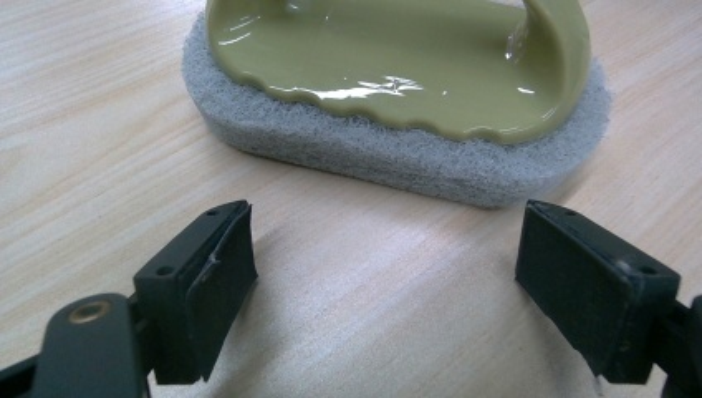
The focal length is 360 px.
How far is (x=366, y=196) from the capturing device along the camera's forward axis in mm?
116

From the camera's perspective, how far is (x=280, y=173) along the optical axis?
0.12 m

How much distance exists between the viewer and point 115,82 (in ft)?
0.46

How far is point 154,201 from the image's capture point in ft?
0.38

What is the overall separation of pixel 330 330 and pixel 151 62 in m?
0.13

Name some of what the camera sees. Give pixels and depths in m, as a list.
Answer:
- scrubber (398, 92): 0.101 m

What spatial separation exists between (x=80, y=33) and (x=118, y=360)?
16.3cm

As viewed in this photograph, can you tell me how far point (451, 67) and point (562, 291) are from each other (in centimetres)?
6.4

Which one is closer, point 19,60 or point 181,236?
point 181,236

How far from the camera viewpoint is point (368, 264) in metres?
0.10

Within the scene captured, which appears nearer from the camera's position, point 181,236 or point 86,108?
point 181,236

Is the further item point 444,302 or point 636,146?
point 636,146

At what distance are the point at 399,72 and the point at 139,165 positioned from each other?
9.1 cm

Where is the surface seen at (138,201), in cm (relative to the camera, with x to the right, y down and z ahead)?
(-6.8, 0.1, 11.4)

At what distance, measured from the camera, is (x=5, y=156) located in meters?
0.12

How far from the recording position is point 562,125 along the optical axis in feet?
0.33

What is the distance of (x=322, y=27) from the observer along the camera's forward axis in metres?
0.11

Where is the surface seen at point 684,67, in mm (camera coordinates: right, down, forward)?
(136, -54, 146)
